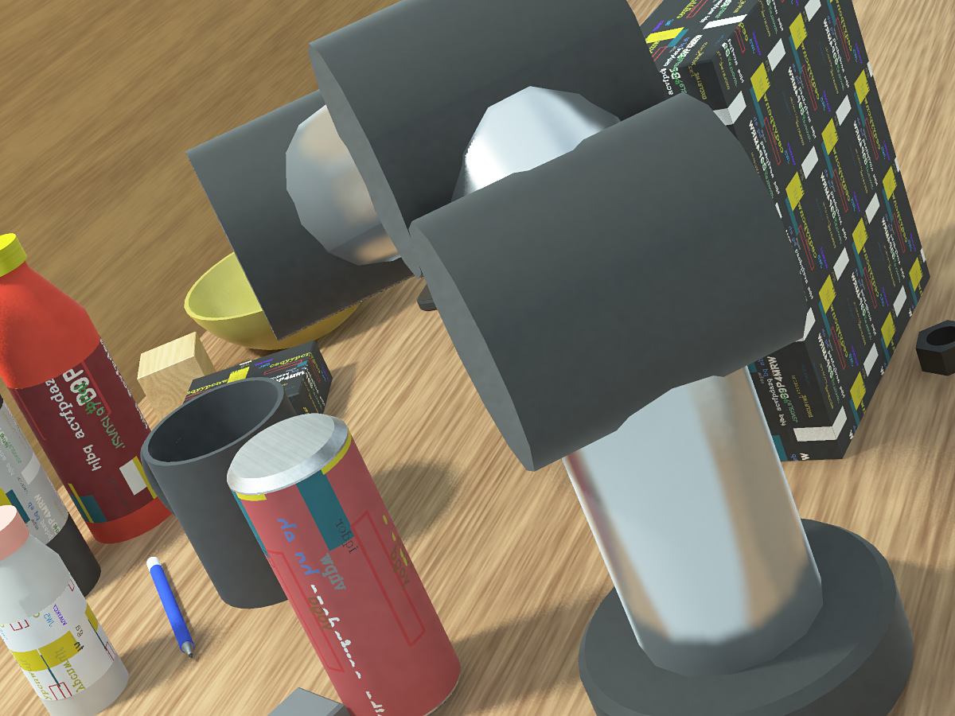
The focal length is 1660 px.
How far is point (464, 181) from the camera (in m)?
0.575
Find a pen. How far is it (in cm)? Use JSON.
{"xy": [170, 606], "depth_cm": 85.5}
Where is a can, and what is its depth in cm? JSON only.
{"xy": [344, 567], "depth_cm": 66.5}
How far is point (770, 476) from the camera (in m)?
0.588
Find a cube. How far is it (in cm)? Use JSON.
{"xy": [173, 372], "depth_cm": 105.6}
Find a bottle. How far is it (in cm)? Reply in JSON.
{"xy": [74, 401], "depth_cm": 91.6}
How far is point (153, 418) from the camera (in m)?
1.092
